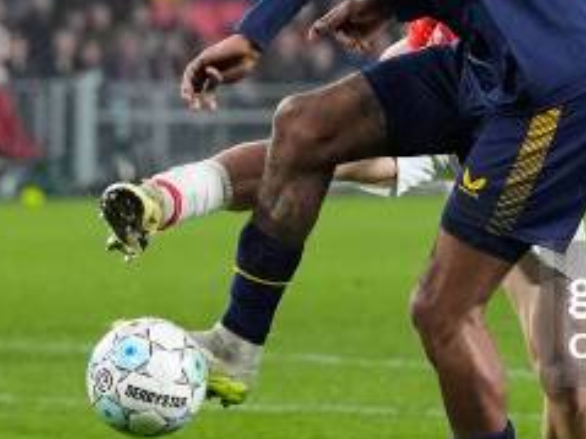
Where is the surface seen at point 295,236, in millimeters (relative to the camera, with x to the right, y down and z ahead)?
(6, 42, 13426)

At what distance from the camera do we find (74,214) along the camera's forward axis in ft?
170

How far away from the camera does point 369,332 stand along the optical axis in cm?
2859

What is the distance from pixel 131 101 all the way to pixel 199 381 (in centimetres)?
4509

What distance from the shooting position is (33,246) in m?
42.7

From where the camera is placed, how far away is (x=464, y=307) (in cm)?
1283

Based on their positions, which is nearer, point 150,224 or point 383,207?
point 150,224

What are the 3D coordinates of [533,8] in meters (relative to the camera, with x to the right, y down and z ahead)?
(0.56, -0.49, 12.71)

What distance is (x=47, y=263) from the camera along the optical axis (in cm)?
3886

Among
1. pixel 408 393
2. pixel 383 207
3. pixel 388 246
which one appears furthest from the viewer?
pixel 383 207

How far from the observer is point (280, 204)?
1340 centimetres

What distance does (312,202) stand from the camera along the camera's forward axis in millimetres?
13432

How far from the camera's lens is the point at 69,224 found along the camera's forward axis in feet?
160

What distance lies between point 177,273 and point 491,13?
24122 mm

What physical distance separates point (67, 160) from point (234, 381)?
1782 inches

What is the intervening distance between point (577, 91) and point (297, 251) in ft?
3.51

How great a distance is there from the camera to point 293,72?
61.1 metres

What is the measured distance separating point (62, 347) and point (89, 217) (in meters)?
23.9

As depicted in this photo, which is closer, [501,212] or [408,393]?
[501,212]

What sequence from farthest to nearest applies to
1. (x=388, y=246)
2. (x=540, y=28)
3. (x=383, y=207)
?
1. (x=383, y=207)
2. (x=388, y=246)
3. (x=540, y=28)

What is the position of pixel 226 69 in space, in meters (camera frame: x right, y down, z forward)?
(-0.14, -0.33, 11.88)

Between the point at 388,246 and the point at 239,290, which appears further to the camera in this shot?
the point at 388,246

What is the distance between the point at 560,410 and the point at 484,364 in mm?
1088
